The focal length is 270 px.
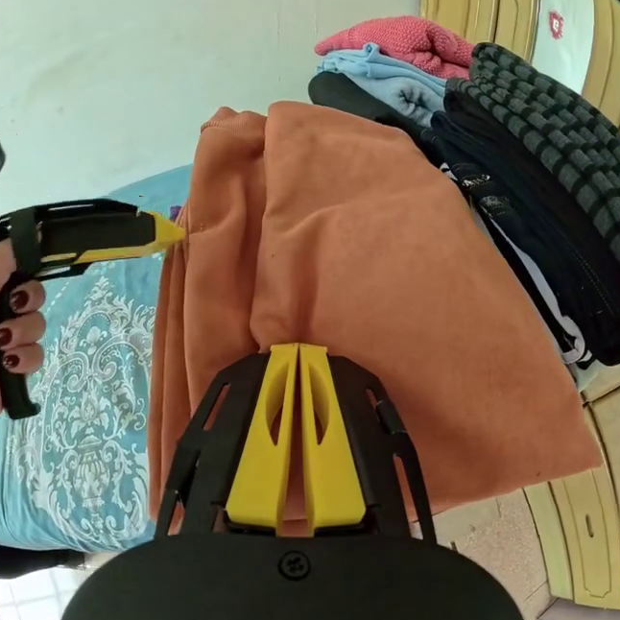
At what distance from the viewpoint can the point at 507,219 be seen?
0.310m

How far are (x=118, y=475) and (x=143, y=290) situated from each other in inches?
16.70

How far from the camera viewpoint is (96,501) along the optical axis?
0.942ft

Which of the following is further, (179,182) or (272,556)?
(179,182)

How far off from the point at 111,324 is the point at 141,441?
0.991ft

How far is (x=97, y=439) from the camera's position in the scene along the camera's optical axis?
14.20 inches

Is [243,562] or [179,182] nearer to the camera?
[243,562]

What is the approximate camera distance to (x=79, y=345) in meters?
0.487

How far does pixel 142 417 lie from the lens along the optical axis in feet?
1.290

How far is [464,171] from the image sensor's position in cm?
36.2

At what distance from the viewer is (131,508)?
0.292m

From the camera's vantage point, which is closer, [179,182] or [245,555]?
[245,555]

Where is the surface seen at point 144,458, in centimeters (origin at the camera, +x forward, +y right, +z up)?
(34.7, -27.8, -23.6)

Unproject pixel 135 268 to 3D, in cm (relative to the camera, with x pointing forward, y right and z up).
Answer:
(63.3, -46.2, 12.8)

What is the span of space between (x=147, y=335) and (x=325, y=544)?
1.889 ft

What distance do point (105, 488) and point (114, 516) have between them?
0.052m

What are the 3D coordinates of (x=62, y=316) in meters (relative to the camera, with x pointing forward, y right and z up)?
(0.545, -0.668, 0.016)

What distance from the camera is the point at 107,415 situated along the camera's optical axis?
1.285ft

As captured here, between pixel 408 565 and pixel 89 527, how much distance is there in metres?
0.554

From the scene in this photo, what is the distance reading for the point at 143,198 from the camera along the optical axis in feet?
2.896
